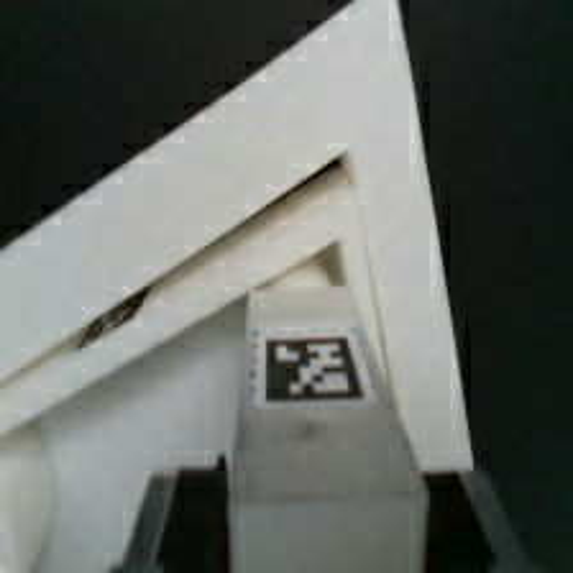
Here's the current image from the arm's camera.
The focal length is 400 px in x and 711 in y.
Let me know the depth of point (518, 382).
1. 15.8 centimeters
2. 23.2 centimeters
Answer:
1
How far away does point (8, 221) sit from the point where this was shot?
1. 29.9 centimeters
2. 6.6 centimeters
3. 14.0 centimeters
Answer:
3
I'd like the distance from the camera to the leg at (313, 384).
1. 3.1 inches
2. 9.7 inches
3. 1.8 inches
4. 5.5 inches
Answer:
1
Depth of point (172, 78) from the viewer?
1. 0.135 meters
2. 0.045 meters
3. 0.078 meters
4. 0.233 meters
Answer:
1
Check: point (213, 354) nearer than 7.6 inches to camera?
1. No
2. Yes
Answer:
2
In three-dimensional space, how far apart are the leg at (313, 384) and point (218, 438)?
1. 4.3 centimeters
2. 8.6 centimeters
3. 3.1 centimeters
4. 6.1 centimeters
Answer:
2
